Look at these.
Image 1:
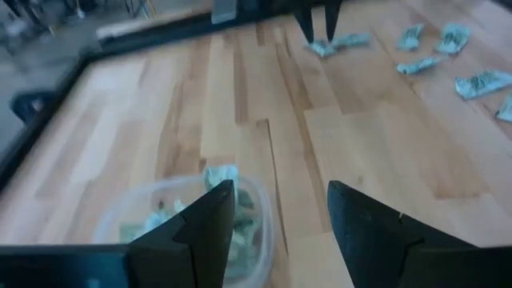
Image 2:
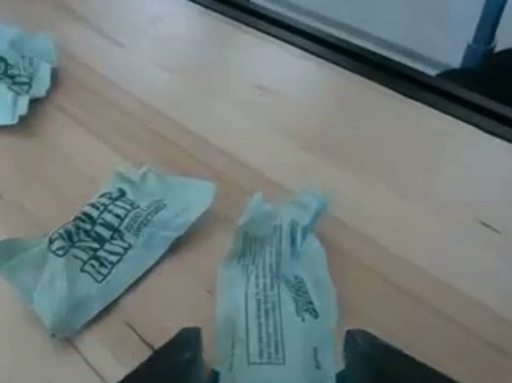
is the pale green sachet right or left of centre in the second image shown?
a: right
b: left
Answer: b
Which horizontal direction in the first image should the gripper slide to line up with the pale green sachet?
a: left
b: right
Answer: b
